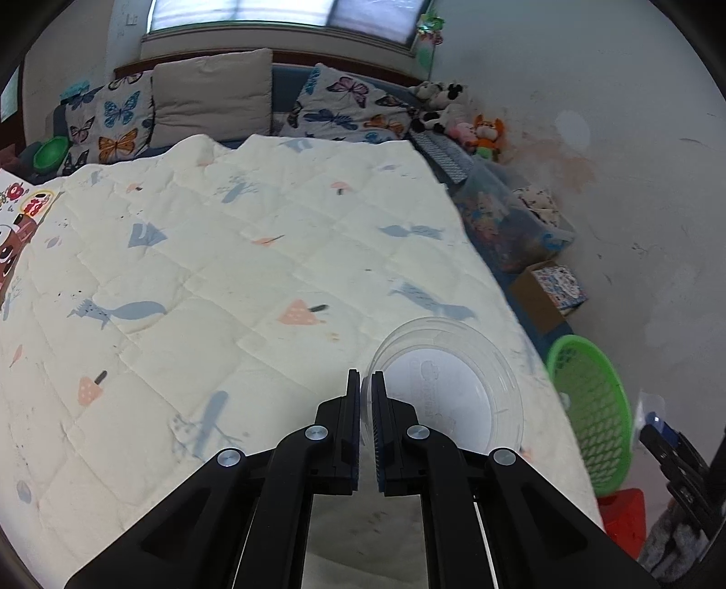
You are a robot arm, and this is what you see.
what is distance of the basket at (590, 399) to the camera
37.8 centimeters.
Judging from the image, how far is the quilted bed at (202, 280) from the basket at (590, 399)?
Straight line: 63.0 centimeters.
What's the camera's distance to the quilted bed at (202, 280)?
The camera is 20.2 centimeters from the quilted bed at (202, 280).
From where this photo was taken, how far away is the point at (398, 320)?
Depth: 23.3 centimeters.
How far does the point at (565, 356) sit from the point at (215, 216)?
They're about 54.6 centimeters apart.
How far is the point at (333, 271) away from the point at (151, 329)?
Best guess: 16.1 centimeters.
